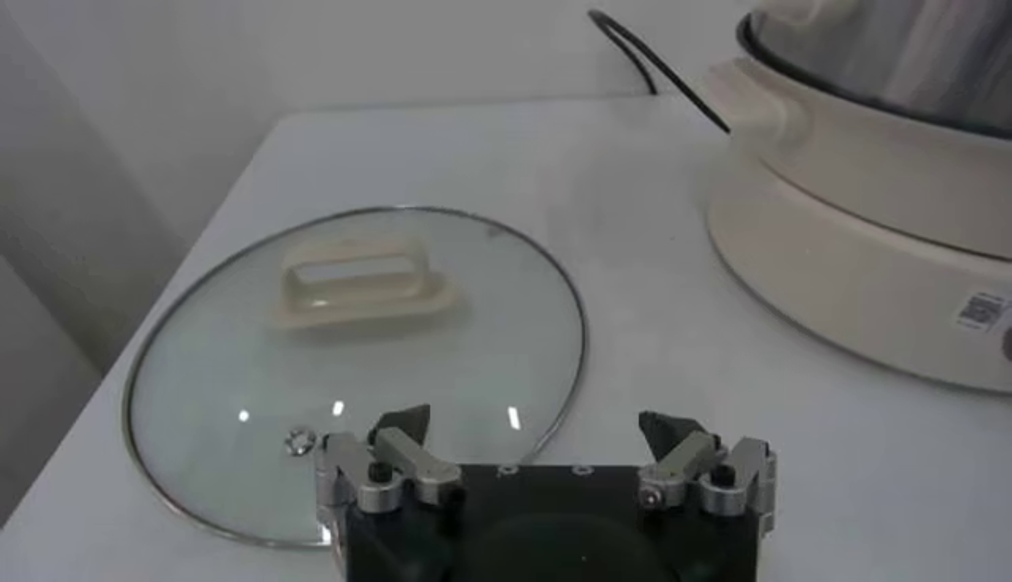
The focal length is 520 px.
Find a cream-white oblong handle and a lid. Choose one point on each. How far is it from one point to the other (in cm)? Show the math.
Cream-white oblong handle: pixel (764, 116), depth: about 28.3 cm
Lid: pixel (250, 383), depth: about 30.8 cm
Difference in the image plane: about 33.0 cm
Depth difference = 30.8 - 28.3 = 2.5 cm
Straight-line distance = sqrt(difference in the image plane^2 + depth difference^2) = sqrt(33.0^2 + 2.5^2) = 33.1 cm
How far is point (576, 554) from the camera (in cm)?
12.3
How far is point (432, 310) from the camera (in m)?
0.316
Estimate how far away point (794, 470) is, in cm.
26.9
